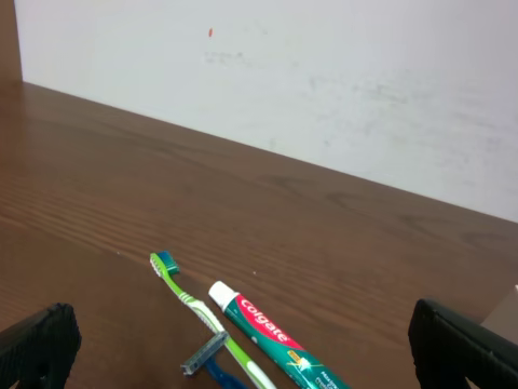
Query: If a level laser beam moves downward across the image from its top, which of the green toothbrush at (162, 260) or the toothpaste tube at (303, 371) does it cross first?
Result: the green toothbrush
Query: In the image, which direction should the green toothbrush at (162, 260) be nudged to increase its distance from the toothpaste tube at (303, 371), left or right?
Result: left
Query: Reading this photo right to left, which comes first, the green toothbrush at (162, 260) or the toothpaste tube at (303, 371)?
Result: the toothpaste tube
